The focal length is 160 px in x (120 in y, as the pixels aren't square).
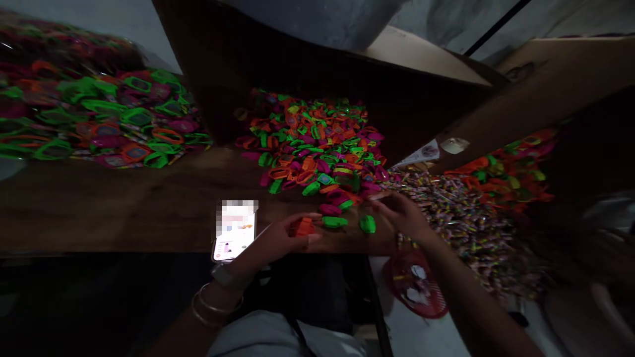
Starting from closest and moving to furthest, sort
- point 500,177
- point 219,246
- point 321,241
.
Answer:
point 219,246
point 321,241
point 500,177

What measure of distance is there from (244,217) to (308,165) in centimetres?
22.7

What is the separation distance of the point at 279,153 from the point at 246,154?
0.310ft

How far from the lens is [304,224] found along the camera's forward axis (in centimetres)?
26.3

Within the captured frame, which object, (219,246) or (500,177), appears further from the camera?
(500,177)

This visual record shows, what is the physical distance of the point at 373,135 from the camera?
0.579m

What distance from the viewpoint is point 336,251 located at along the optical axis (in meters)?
0.357

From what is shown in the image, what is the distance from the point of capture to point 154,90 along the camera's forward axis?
15.96 inches

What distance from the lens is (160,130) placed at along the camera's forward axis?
342mm

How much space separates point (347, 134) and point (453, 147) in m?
0.354

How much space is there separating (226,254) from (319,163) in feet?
1.168

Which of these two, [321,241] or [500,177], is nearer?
[321,241]

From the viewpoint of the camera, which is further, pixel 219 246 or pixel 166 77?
pixel 166 77

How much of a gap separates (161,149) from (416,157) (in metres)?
0.747

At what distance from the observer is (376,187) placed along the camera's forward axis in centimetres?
49.5

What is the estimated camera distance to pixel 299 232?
262 mm

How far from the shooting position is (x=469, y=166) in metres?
0.560

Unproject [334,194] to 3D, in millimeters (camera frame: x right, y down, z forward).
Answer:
(68, 63, 472)

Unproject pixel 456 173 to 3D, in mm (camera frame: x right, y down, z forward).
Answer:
(533, -28, 575)

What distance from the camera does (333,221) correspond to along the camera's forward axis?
1.233 ft

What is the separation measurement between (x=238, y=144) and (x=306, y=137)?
0.234 metres

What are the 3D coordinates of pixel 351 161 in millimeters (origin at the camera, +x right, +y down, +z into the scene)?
(131, -78, 521)

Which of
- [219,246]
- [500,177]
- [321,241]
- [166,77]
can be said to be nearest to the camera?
[219,246]
